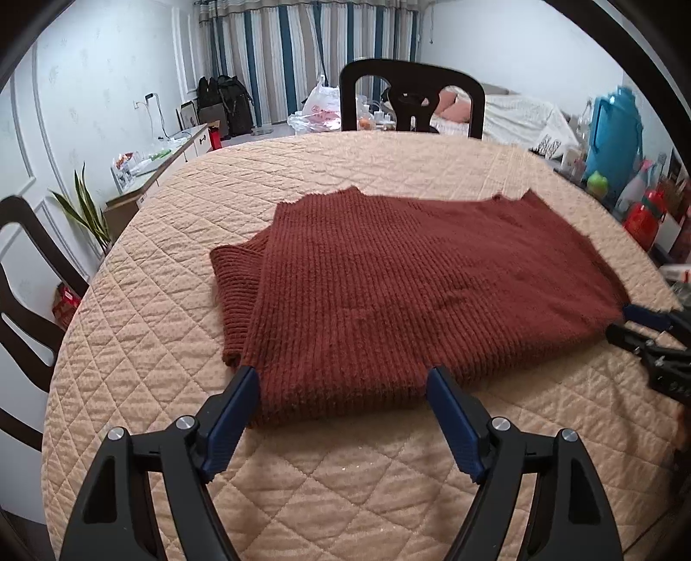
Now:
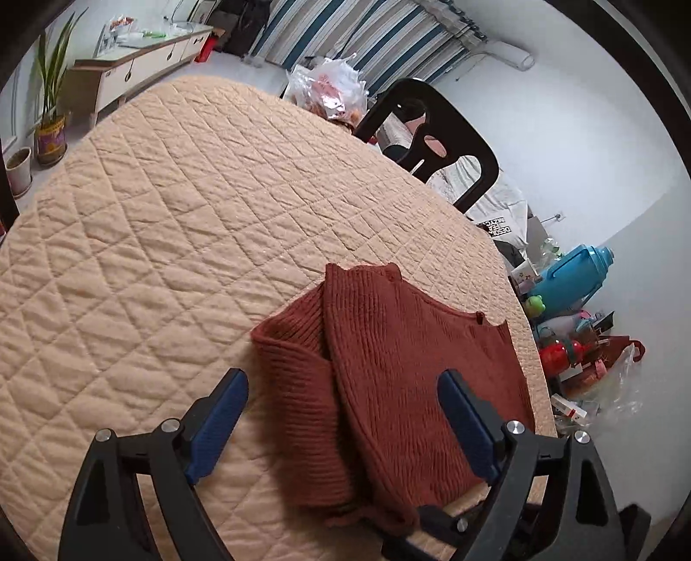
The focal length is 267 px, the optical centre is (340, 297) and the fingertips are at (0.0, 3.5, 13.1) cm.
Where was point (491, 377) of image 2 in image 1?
[524, 242]
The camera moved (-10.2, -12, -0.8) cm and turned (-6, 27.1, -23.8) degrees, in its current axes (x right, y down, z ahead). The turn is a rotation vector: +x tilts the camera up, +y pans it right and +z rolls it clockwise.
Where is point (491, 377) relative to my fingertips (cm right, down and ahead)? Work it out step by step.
Match in image 1: (524, 242)
Lens distortion: too large to triangulate
Estimated depth ≈ 26.4 cm
Right of the camera ≈ 17.5 cm
Down from the camera ≈ 9.4 cm
From the fingertips = (right, down, depth) − fingertips = (17.5, 9.4, 26.4) − (0.0, 3.5, 13.1) = (17.5, 5.9, 13.3) cm
Between the fingers? no
